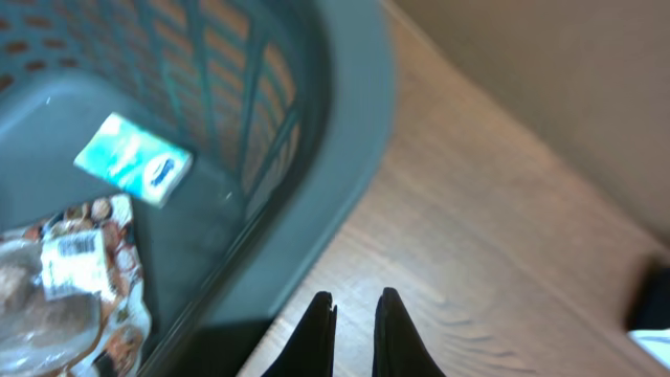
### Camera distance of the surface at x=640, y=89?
Looking through the camera, the surface at x=640, y=89 is about 14.0 in away.

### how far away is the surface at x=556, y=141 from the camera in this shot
The distance from the camera to the surface at x=556, y=141 comes out to 18.0 in.

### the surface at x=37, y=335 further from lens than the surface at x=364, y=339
No.

